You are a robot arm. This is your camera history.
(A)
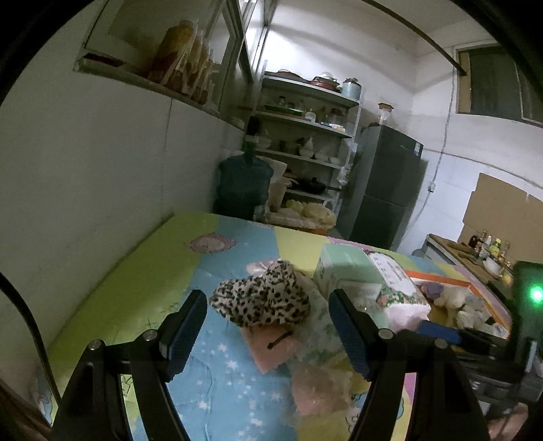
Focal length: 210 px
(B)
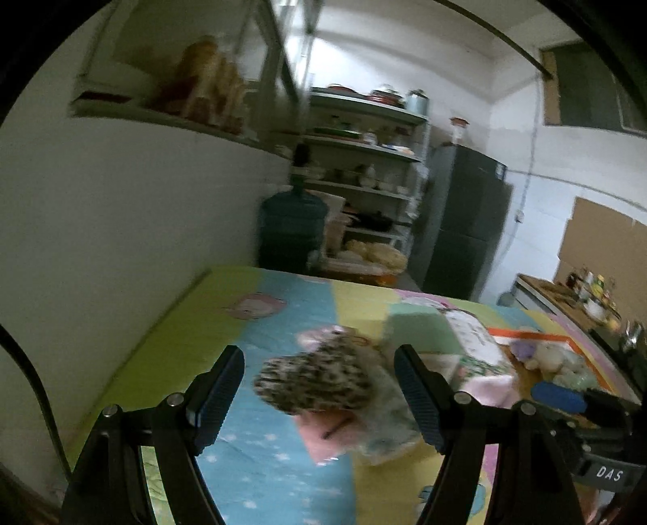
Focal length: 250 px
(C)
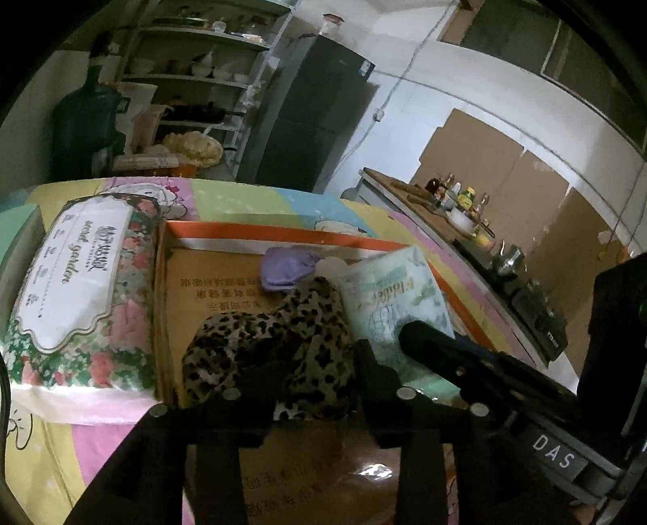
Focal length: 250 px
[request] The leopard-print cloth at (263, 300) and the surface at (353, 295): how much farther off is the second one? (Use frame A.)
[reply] approximately 3.1 cm
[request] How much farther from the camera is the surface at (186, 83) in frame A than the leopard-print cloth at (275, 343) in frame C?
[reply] 21.0 cm
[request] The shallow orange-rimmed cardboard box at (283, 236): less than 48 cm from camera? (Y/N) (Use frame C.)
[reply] Y
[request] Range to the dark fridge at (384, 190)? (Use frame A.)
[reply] approximately 180.0 cm
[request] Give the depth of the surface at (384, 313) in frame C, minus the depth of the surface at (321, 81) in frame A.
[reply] -141.5 cm
